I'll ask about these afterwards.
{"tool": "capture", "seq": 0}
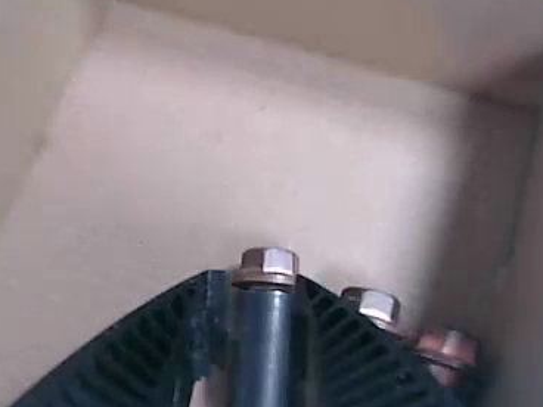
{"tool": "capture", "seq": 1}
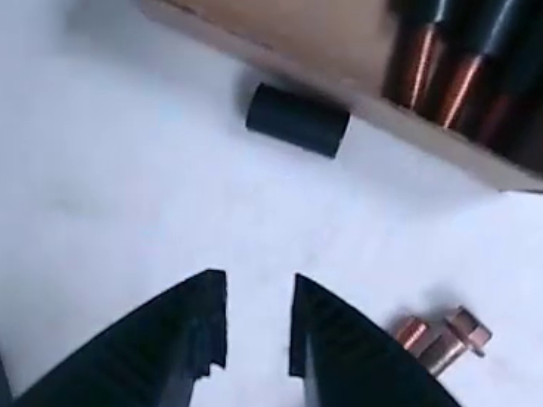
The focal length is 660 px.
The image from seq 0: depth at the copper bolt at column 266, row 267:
15 cm
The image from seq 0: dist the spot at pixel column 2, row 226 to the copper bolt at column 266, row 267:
9 cm
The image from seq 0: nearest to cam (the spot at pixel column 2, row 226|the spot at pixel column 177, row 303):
The spot at pixel column 177, row 303
